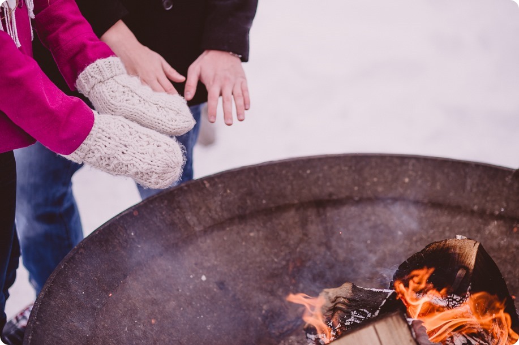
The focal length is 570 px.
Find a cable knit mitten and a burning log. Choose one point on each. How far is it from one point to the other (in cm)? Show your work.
Cable knit mitten: pixel (131, 152), depth ≈ 93.6 cm
Burning log: pixel (342, 310), depth ≈ 107.7 cm
Offset across the image ≈ 47.2 cm
Depth offset = 107.7 − 93.6 = 14.1 cm
Straight-line distance = √(offset across the image² + depth offset²) = √(47.2² + 14.1²) = 49.3 cm
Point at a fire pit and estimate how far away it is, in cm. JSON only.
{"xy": [269, 246], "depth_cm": 121.2}
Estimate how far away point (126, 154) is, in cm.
93.5
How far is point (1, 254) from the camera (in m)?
1.043
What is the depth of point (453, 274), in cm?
100.0
